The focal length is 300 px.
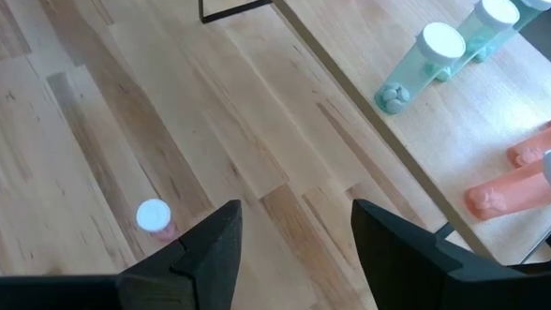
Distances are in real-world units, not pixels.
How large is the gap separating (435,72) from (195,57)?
298 mm

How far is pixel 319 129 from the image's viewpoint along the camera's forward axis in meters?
0.382

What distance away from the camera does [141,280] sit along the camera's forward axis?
39 mm

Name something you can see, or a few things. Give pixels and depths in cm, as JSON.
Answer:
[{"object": "red bottles", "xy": [520, 182], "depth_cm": 16.8}]

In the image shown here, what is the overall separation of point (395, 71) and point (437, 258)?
0.170 metres

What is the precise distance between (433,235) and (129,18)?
0.442 metres

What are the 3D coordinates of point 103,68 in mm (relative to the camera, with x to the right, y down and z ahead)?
(-204, -102, 358)

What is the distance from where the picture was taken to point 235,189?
1.082ft

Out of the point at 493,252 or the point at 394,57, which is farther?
the point at 394,57

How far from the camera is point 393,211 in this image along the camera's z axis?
35.7 centimetres

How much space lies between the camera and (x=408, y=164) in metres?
0.214

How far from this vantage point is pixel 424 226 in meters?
0.357

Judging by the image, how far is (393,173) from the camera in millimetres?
377

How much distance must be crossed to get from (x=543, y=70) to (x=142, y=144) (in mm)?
394

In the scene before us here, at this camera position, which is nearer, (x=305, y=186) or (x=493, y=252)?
(x=493, y=252)

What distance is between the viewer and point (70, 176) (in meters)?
0.302

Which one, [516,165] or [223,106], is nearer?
[516,165]

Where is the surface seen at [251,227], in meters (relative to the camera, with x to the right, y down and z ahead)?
(-0.025, 0.076, 0.317)
